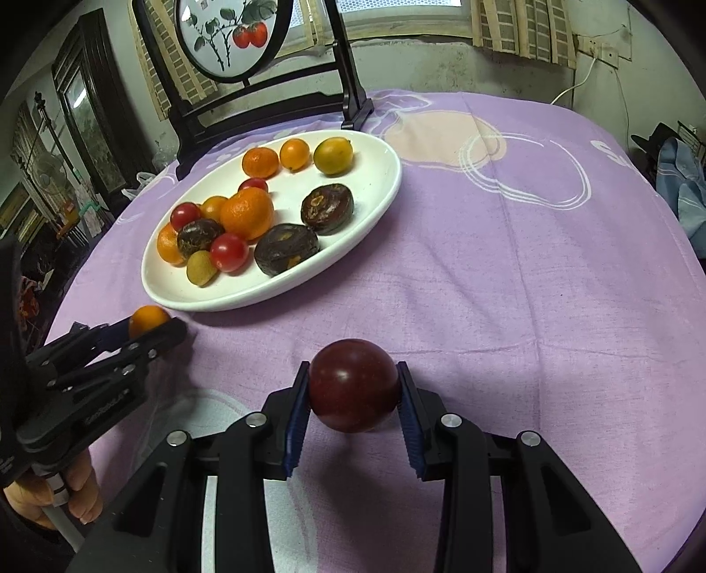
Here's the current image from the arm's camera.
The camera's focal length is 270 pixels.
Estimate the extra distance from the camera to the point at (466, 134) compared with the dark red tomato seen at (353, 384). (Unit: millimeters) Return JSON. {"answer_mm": 164}
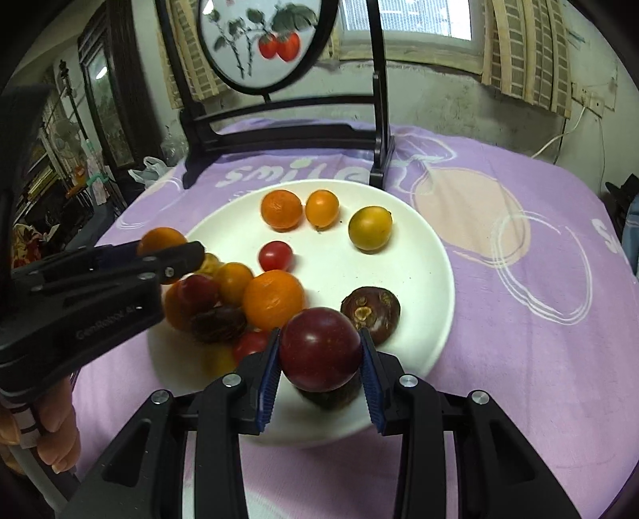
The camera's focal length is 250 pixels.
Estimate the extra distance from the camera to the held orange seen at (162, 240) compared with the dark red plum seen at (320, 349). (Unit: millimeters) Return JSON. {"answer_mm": 37}
